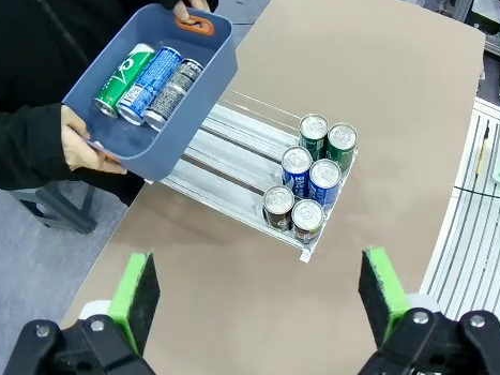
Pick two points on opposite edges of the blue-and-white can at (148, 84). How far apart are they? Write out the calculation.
Actual span ≈ 14.1 cm
Endpoints: (126, 119), (171, 48)
Apparent span = √((171 - 126)² + (119 - 48)²) = 84 px
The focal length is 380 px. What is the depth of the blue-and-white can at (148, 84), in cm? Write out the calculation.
Depth = focal length × actual span / apparent span = 380 × 14.1 / 84 = 63.8 cm
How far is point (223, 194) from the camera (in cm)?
76.4
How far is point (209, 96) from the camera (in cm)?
61.7
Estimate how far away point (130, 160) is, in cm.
51.1
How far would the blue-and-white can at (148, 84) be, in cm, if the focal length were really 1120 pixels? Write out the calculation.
Depth = focal length × actual span / apparent span = 1120 × 14.1 / 84 = 188.0 cm
